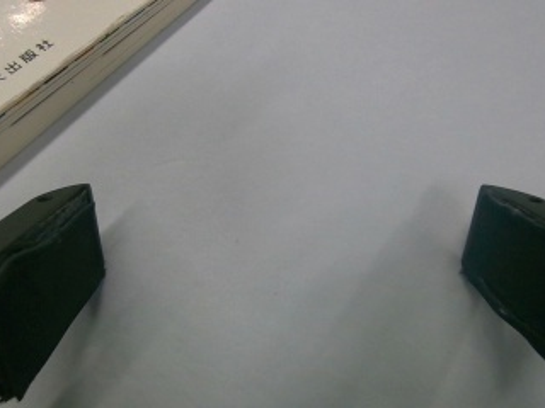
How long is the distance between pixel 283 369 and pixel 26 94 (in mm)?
98

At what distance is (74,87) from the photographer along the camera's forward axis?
0.355 ft

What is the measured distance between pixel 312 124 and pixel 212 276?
2.16 inches

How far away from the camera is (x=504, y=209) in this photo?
2.98 inches

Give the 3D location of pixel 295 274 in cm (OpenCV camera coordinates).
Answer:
(0.6, 1.8, 9.7)

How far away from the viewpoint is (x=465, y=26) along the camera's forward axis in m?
0.134

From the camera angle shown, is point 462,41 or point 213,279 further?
point 462,41

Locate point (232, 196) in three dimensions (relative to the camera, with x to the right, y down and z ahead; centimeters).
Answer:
(-1.1, -0.2, 10.4)

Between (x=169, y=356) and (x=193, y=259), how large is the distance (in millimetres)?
24

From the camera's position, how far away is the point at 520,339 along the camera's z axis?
85mm

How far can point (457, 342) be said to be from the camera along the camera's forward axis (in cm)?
9.2

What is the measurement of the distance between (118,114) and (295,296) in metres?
0.076

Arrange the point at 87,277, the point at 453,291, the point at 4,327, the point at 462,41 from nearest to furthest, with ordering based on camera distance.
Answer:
the point at 4,327
the point at 87,277
the point at 453,291
the point at 462,41

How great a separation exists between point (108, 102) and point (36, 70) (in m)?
0.021

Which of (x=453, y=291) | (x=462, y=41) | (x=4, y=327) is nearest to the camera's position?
(x=4, y=327)

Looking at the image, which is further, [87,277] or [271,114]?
[271,114]

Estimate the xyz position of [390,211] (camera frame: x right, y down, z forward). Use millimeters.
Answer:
(33, 2, 105)

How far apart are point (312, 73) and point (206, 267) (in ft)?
0.235

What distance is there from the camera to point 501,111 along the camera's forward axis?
0.120m

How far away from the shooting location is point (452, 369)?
9.0cm

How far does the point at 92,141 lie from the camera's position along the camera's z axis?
0.108 metres

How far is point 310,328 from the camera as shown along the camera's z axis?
0.092 metres

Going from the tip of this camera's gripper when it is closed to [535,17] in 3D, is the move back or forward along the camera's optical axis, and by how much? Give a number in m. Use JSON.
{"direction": "forward", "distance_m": 0.029}

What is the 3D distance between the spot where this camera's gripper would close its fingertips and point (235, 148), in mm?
17

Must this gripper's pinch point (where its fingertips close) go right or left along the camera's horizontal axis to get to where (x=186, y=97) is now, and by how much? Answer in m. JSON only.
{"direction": "left", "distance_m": 0.028}

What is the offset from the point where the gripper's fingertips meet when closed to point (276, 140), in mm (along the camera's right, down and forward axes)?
(0, -15, 4)

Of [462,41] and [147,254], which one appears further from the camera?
[462,41]
